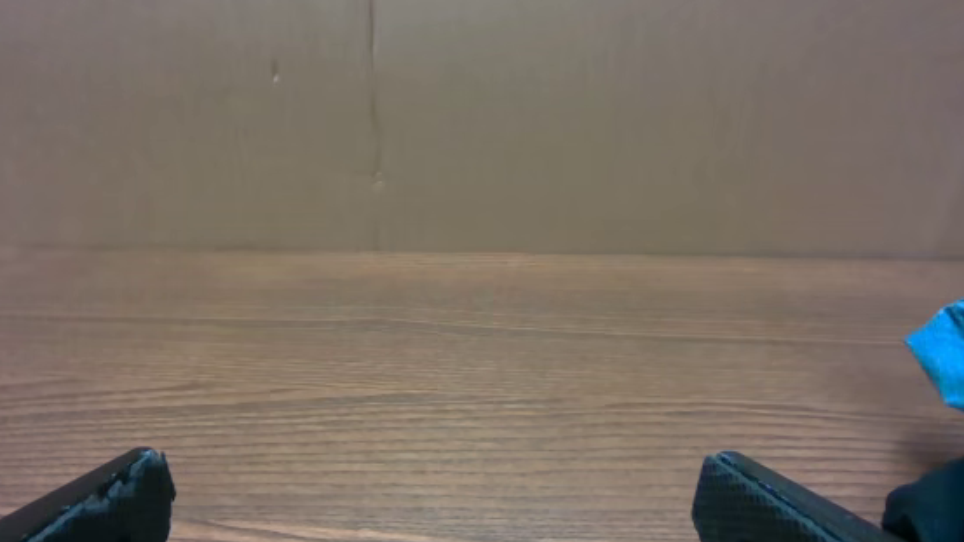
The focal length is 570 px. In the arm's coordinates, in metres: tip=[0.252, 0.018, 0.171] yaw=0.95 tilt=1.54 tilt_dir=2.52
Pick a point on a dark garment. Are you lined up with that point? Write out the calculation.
Dark garment: at (938, 513)
Where the gripper would land if lowered straight down: below the picture
Offset right in the picture ≈ 0.212 m
Offset up in the picture ≈ 0.099 m
Picture right, in the arm's axes = (cos(yaw), sin(yaw)) = (cos(0.95), sin(0.95)) = (0.582, 0.813)
Picture up, in the arm's axes = (-sin(yaw), cos(yaw)) = (-0.813, 0.582)
Move = offset right × picture right + offset up × picture up = 0.212 × (0.582, 0.813) + 0.099 × (-0.813, 0.582) = (0.043, 0.230) m
New position = tip + move = (0.252, 0.018) + (0.043, 0.230) = (0.295, 0.248) m
Distance to move = √(0.043² + 0.230²) = 0.234 m
Lined up (within 0.02 m)? 0.234 ≥ 0.02, so no
